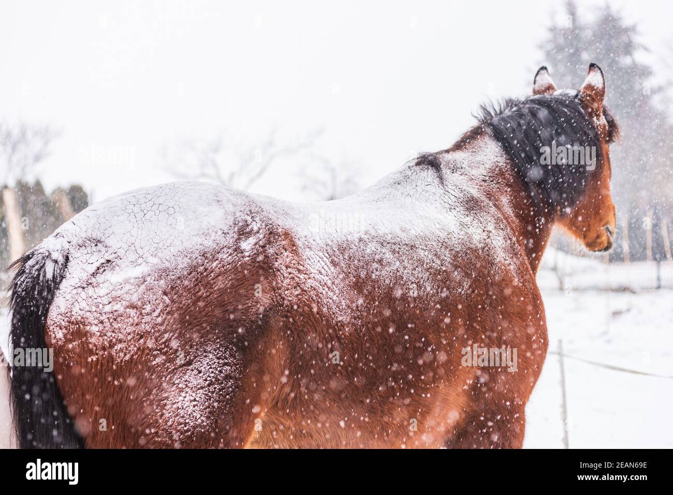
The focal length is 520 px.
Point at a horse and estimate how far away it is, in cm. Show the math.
Location: (317, 299)
Opposite edges: (11, 379), (614, 219)
Apparent size = √((614 - 11)² + (379 - 219)²) = 624 px
Real size ≈ 185.0 cm
Distance from the camera = focal length × real size / apparent size = 520 × 185.0 / 624 = 154.2 cm
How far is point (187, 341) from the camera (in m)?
1.376
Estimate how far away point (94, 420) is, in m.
1.383
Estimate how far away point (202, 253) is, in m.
1.425
